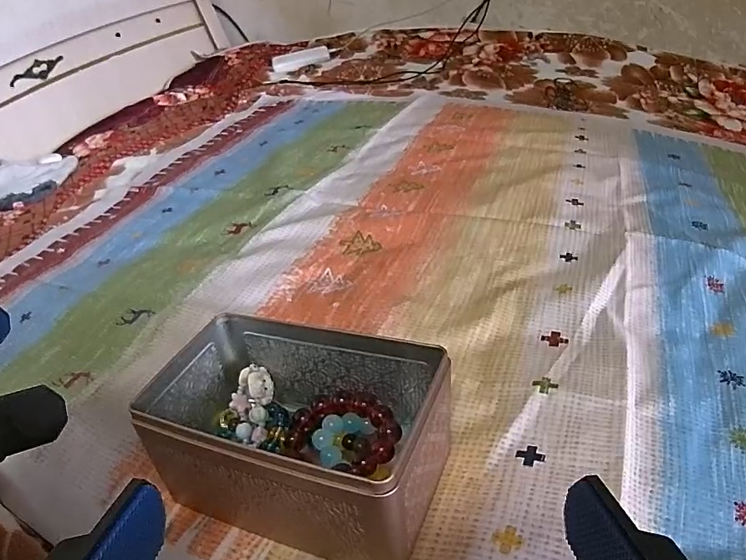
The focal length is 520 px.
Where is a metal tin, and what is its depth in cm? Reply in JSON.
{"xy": [349, 519], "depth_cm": 20.7}
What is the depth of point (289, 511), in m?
0.222
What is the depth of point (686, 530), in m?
0.227
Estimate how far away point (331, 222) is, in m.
0.517
